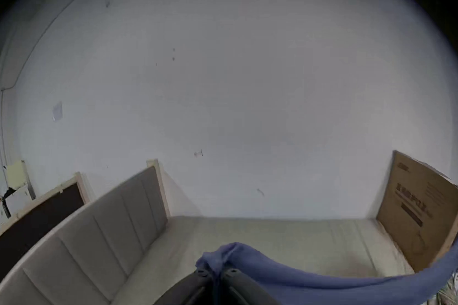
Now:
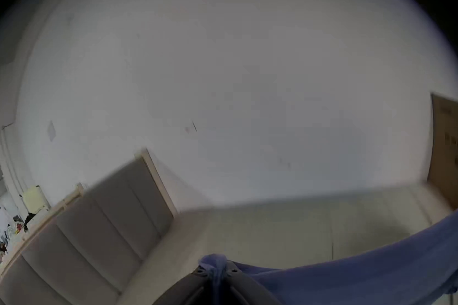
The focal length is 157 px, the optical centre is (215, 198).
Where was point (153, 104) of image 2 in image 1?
[173, 127]
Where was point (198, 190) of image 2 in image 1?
[192, 201]
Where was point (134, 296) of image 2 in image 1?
[142, 276]
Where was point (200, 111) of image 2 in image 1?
[209, 144]
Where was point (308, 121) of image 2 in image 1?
[282, 167]
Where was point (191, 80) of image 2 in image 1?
[208, 119]
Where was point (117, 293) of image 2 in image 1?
[124, 274]
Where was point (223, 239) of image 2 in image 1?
[211, 239]
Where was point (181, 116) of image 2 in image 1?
[193, 143]
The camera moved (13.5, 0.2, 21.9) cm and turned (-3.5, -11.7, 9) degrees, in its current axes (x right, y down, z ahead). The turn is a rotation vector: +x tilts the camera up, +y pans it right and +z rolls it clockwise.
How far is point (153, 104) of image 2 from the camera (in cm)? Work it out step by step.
Match in image 1: (173, 127)
Lens distortion: too large to triangulate
Estimated depth ≈ 55.3 cm
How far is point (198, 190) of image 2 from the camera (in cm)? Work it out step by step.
Match in image 1: (192, 201)
Lens distortion: small
Corrected for the turn = (192, 201) rotated by (3.5, 11.7, -9) degrees = (224, 192)
Disparity in x = 224 - 198 = 26 px
Pixels from centre = 224 - 215 = 9 px
Depth = (focal length * move right - pixels from centre * move ahead) / disparity = (157 * 13.5 - 9 * 21.9) / 26 = (2119.5 - 197.1) / 26 = 1922.4 / 26 = 73.9 cm
